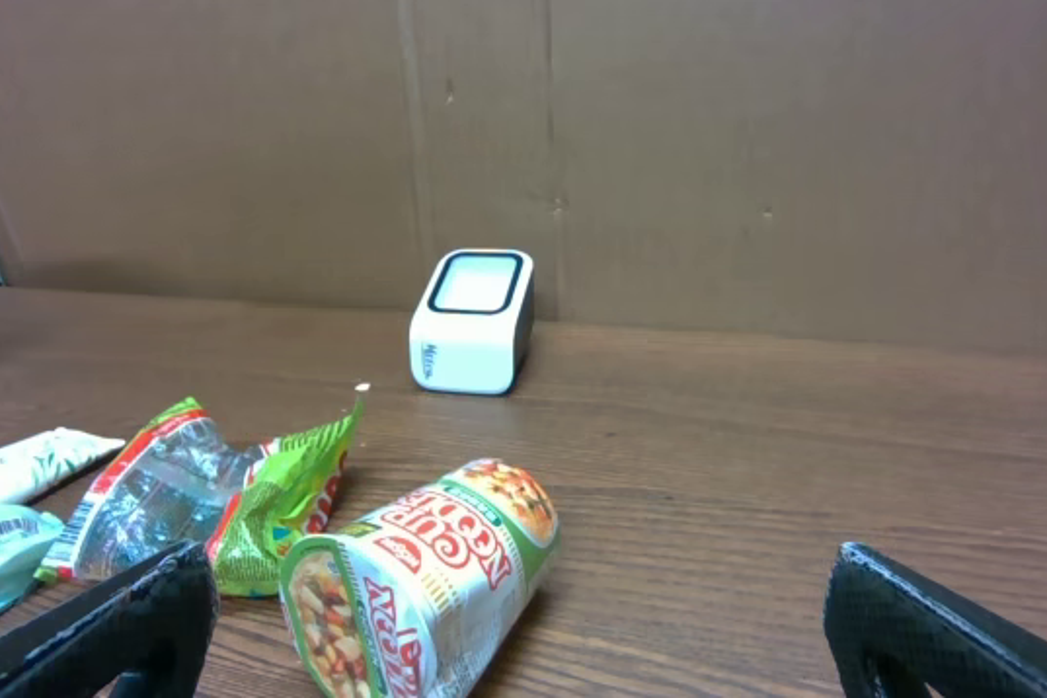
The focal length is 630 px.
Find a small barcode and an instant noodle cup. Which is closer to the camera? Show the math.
Small barcode: at (4, 525), depth ~ 34.5 cm
Instant noodle cup: at (408, 589), depth ~ 23.1 cm
Depths: 23.1 < 34.5
Closer to the camera: instant noodle cup
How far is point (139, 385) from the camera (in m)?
0.582
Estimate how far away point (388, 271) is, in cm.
71.1
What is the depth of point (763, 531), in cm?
36.4
